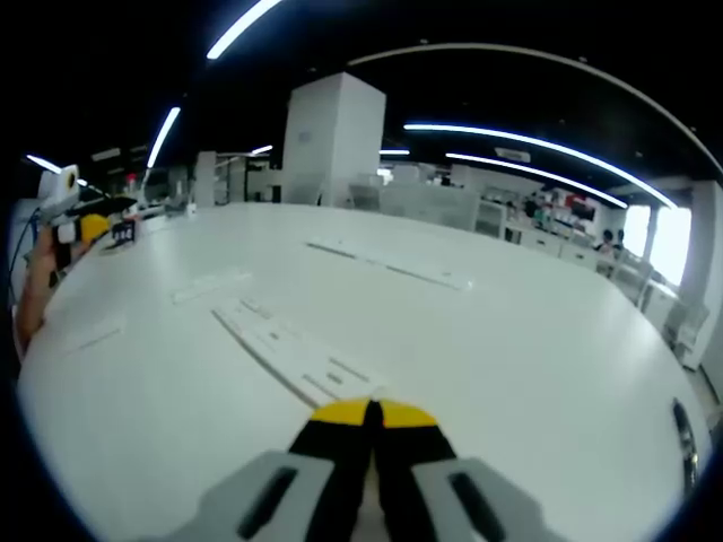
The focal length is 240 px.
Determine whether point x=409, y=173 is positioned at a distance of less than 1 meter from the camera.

No

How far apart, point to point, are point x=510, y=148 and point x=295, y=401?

5.55 meters

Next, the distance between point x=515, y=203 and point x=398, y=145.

2.97 meters

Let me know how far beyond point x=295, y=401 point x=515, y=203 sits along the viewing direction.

3.89 meters

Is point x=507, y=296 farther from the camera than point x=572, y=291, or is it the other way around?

Point x=572, y=291

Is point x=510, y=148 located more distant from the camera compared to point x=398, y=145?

No

